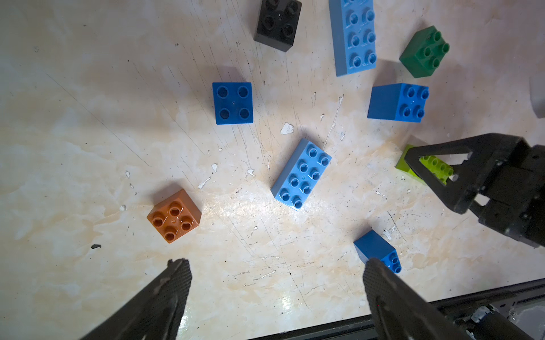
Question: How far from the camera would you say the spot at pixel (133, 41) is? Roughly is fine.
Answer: 6 in.

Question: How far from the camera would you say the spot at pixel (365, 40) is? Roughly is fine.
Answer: 7 in.

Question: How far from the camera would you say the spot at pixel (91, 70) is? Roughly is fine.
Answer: 6 in.

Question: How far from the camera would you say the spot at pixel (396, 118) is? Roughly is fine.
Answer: 7 in.

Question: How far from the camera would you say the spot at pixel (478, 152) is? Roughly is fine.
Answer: 6 in.

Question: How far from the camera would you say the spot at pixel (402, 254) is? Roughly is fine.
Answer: 11 in.

